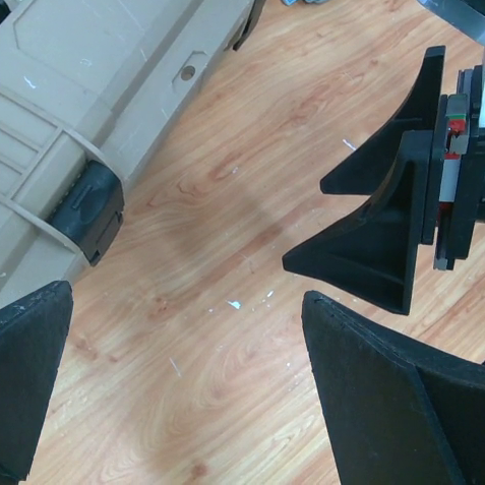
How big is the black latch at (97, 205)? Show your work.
Physical size ~ 5.0 cm
Edge pixels: (73, 241), (117, 177)
Size in the image = sqrt((117 - 73)**2 + (241 - 177)**2) = 78 px
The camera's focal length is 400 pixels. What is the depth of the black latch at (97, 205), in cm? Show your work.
Depth = focal length * physical size / size in the image = 400 * 5.0 / 78 = 25.6 cm
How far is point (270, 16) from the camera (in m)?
0.54
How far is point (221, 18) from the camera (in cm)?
30.2
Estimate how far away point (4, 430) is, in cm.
9.8
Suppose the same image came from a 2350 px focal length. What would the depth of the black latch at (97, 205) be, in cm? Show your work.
Depth = focal length * physical size / size in the image = 2350 * 5.0 / 78 = 150.6 cm
